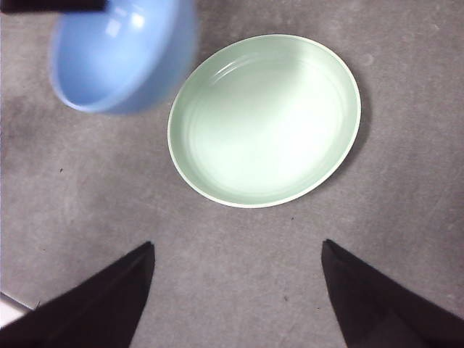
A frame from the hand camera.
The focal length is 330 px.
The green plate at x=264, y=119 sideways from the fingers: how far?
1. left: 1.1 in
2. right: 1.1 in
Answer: 2
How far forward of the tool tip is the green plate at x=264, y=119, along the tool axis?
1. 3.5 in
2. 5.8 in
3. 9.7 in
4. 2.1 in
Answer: 3
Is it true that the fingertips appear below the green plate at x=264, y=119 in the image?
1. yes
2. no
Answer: 1
